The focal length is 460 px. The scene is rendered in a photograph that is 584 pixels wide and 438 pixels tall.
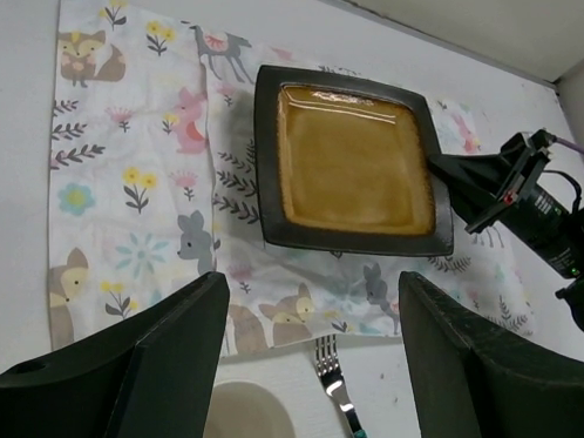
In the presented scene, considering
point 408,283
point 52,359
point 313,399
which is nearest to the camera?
point 52,359

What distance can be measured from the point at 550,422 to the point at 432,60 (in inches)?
29.02

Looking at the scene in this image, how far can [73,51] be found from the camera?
1.386 feet

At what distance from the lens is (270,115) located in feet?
1.442

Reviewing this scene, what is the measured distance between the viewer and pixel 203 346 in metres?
0.121

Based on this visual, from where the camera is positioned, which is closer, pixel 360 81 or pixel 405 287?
pixel 405 287

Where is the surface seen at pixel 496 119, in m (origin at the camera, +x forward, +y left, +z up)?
(0.730, -0.336, 0.164)

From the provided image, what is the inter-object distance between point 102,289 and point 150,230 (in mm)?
61

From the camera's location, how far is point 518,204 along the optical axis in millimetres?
449

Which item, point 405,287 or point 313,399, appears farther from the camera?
point 313,399

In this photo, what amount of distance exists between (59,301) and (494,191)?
405 mm

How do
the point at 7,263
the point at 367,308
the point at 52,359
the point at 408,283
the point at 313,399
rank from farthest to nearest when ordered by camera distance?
the point at 367,308 → the point at 313,399 → the point at 7,263 → the point at 408,283 → the point at 52,359

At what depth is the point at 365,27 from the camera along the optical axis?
2.148 feet

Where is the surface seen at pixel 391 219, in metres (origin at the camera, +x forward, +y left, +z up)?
(0.436, -0.096, 0.000)

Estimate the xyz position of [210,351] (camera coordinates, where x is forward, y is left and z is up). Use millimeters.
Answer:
(128, 22, -37)

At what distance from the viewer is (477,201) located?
462 mm

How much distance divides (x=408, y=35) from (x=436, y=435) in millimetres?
707

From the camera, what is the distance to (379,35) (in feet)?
2.174

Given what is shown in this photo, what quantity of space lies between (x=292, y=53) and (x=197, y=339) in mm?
496

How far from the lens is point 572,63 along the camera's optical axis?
0.892 meters

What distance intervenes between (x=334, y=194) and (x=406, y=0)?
0.433m

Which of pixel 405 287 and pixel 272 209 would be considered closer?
pixel 405 287

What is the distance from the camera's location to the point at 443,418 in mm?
89
